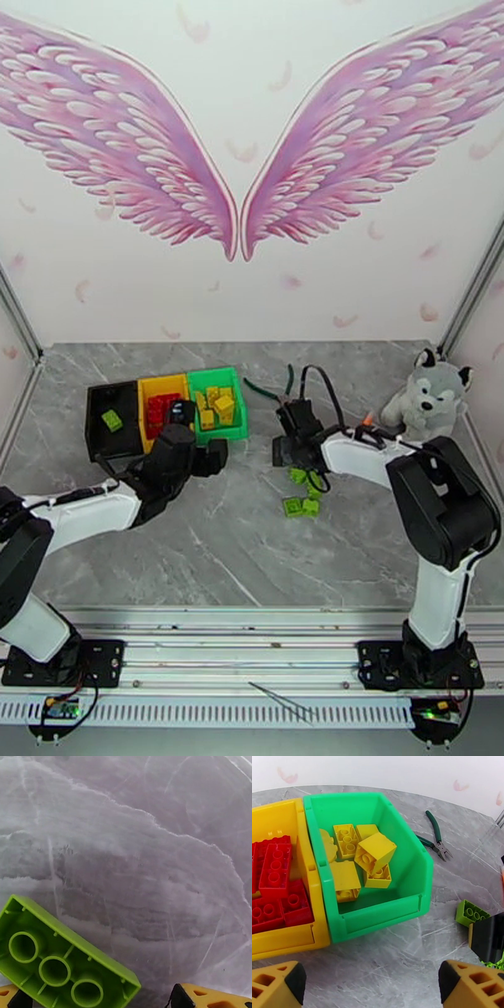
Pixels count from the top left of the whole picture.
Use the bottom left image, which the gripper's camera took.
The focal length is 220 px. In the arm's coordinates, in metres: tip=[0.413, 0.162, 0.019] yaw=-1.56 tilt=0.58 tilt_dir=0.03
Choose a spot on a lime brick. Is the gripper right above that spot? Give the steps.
Lime brick: pixel (60, 972)
Spot straight below the gripper: (104, 996)
Error right in the image ~ -0.019 m
Error up in the image ~ 0.013 m
Image right, in the arm's axes = (cos(yaw), sin(yaw)) = (cos(-1.56), sin(-1.56)) = (0.011, -1.000)
Image up, in the arm's axes = (-sin(yaw), cos(yaw)) = (1.000, 0.011)
Move = error right * image right + error up * image up = -0.019 * (0.011, -1.000) + 0.013 * (1.000, 0.011) = (0.013, 0.019) m
New position = tip + move = (0.413, 0.162) + (0.013, 0.019) = (0.426, 0.181) m
Distance to move = sqrt(0.013**2 + 0.019**2) = 0.023 m
Lined up (within 0.02 m)? 0.023 >= 0.02, so no
